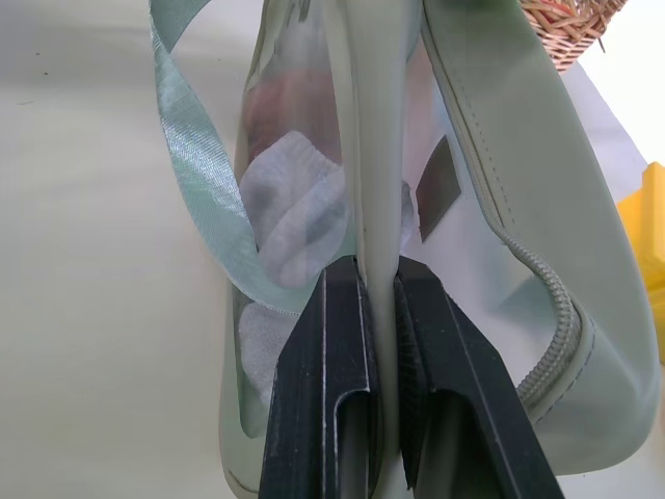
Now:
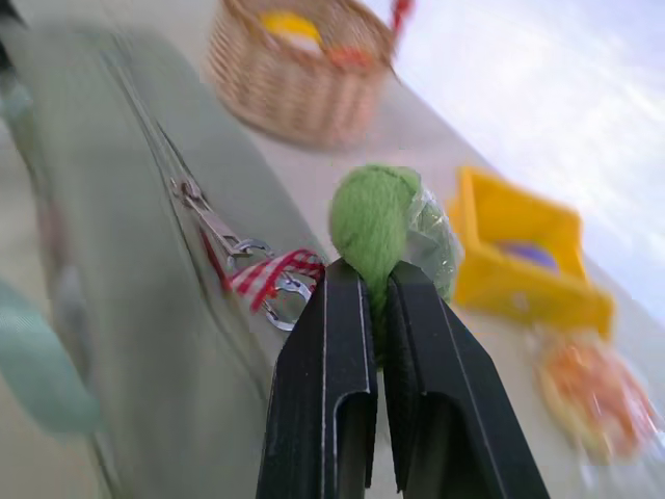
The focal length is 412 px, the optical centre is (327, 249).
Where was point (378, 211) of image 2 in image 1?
moved
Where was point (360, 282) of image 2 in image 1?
on the gripper
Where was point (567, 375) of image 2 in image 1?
out of view
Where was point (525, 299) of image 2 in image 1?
out of view
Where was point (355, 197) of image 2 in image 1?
moved
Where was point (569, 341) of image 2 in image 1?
out of view
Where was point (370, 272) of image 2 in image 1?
moved
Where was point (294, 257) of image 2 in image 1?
moved
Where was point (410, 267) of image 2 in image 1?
on the gripper
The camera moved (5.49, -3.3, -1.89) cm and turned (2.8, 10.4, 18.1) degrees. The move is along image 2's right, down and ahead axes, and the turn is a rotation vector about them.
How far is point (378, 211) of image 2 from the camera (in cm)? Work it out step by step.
Same point in image 1: it moved, so can't triangulate
Depth by eye ≈ 8.7 cm
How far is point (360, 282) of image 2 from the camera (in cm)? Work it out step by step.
Same point in image 1: it moves with the camera, so can't triangulate
Depth by eye ≈ 7.8 cm
